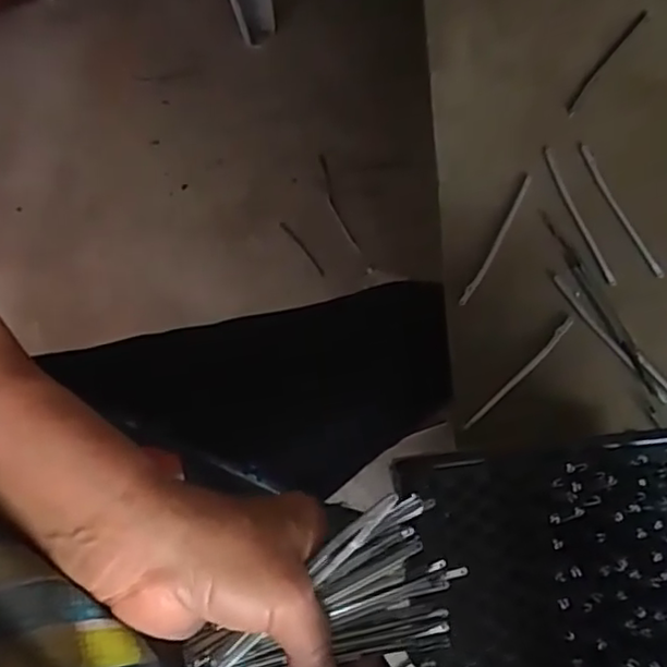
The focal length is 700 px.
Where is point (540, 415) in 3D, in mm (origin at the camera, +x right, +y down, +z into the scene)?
(133, 53, 447)

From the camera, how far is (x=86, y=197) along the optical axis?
1032 millimetres

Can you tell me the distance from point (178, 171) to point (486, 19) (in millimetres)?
634

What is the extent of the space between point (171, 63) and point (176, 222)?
25.1 cm

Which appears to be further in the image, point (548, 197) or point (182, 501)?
point (548, 197)

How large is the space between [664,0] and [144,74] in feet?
2.541

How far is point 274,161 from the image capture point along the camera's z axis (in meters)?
1.061

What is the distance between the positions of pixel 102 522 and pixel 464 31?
1.379 ft

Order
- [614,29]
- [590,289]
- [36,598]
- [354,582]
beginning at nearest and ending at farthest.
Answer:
1. [36,598]
2. [354,582]
3. [590,289]
4. [614,29]

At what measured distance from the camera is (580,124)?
0.499 meters

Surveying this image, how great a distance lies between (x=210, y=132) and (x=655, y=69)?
698 mm

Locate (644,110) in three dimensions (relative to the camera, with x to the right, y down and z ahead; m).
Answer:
(0.224, -0.160, 0.501)

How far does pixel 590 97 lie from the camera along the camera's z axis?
1.658 feet

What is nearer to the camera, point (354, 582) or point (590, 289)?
point (354, 582)

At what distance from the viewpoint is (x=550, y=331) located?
459mm

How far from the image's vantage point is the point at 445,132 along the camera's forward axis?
494 mm

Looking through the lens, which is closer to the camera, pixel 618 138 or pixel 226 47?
pixel 618 138

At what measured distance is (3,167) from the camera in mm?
1055

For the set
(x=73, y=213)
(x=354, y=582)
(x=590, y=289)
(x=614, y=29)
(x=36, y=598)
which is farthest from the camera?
(x=73, y=213)

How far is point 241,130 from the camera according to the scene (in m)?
1.069

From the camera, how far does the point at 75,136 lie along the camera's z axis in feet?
3.394

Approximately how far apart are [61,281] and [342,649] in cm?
86.3

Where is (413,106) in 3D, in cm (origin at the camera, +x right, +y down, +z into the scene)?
(12.1, -34.3, 105.4)
